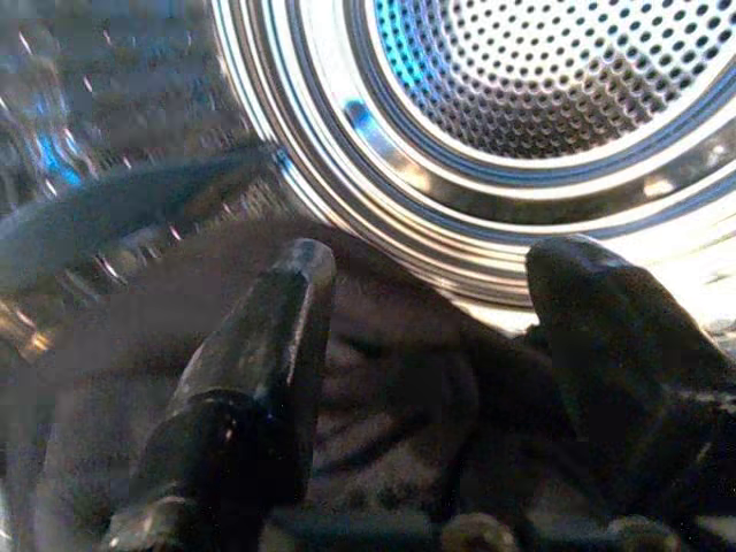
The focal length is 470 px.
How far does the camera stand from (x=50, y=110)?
36.0cm

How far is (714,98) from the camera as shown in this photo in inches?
14.72

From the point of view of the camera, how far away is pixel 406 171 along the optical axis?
506 mm

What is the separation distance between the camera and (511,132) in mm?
459

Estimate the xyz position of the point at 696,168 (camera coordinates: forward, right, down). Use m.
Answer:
(0.389, 0.277, -0.085)

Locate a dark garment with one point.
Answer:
[380,378]

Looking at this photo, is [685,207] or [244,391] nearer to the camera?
[244,391]

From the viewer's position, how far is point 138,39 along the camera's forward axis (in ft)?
1.309

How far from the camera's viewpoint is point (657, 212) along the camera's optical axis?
0.404 meters

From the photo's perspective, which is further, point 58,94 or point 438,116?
point 438,116

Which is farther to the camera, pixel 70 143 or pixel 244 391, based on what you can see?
pixel 70 143

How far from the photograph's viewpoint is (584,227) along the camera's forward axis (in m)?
0.432

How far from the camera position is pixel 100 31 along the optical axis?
0.369 m

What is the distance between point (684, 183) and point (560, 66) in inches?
5.85

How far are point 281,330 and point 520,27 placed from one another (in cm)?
45.5

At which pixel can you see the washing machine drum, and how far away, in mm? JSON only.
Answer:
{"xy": [542, 102], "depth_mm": 436}

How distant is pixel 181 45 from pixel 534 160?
0.354m

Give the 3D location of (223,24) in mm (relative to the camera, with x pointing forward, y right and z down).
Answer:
(445, -137, -235)

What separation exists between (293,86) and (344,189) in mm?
117
